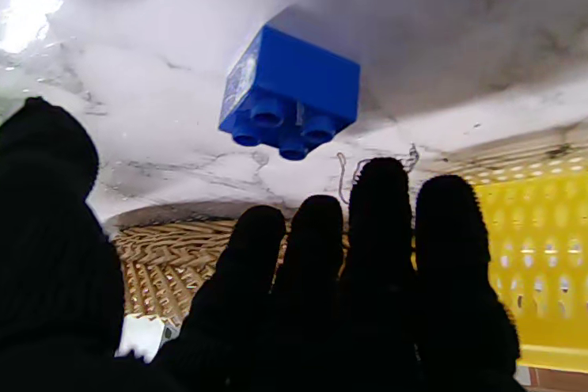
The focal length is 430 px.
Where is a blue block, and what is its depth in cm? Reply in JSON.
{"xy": [292, 93], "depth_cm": 11.4}
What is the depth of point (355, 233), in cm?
12.5
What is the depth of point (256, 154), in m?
0.199
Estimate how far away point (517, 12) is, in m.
0.101
